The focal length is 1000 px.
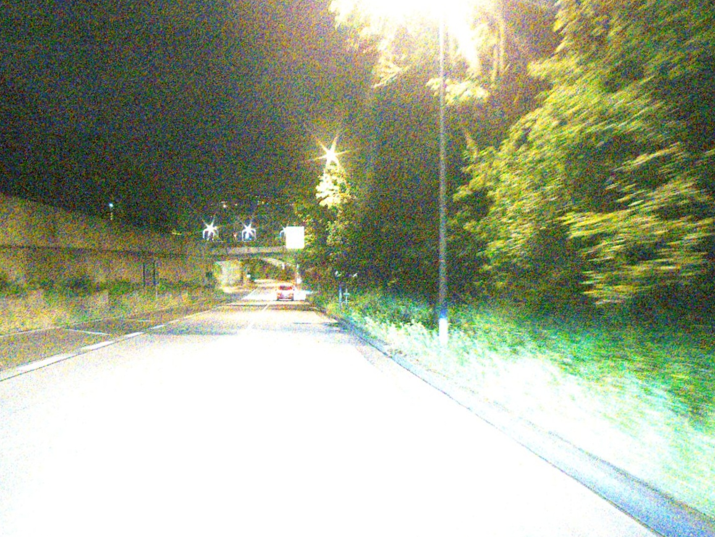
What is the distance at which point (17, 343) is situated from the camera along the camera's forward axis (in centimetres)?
2647

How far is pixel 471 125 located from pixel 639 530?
66.0 ft

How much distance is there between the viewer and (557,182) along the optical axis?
16380 mm

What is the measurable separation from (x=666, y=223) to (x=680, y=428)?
367cm

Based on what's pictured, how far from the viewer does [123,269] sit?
7170 cm

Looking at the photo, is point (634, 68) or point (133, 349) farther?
point (133, 349)

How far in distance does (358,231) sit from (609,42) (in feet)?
98.1

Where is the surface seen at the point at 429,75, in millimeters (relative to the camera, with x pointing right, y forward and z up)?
(1820, 25814, 4712)

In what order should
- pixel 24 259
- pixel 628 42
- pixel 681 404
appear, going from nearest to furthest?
pixel 681 404, pixel 628 42, pixel 24 259

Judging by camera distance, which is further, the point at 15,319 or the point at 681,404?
the point at 15,319

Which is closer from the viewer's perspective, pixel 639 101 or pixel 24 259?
pixel 639 101

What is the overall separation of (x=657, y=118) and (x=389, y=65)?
48.2 feet

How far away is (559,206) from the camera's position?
1569 centimetres

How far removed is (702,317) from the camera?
1229 cm

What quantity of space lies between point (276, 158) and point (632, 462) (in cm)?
5974

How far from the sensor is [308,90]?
6791cm

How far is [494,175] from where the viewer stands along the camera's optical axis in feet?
61.8

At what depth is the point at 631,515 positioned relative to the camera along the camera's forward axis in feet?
22.7

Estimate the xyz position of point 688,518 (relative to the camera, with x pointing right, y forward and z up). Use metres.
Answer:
(2.03, 6.20, -1.46)

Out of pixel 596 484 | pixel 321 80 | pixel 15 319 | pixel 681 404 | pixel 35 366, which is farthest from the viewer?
pixel 321 80

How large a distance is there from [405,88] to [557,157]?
12244 millimetres

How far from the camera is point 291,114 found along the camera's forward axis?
223ft

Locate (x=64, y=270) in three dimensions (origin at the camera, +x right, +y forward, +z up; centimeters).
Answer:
(-1536, 5163, -11)
